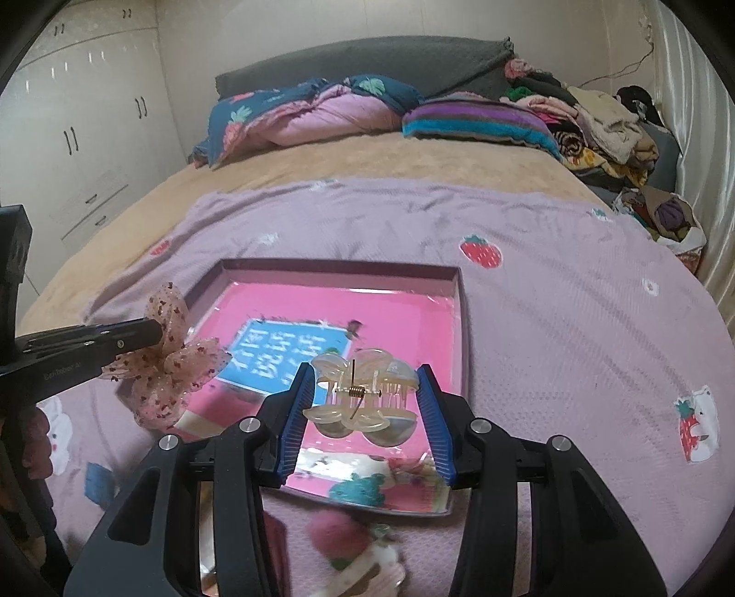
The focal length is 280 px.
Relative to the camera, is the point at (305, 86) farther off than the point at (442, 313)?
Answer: Yes
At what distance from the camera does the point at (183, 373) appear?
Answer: 17.4 centimeters, roughly.
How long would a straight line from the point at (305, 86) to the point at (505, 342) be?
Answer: ~134.2 centimeters
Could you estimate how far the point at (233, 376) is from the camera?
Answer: It's 24.1 centimeters away.
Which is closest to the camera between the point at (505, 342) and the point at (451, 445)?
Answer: The point at (451, 445) is in front.
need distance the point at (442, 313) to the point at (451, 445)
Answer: Estimated: 22.0 centimeters.
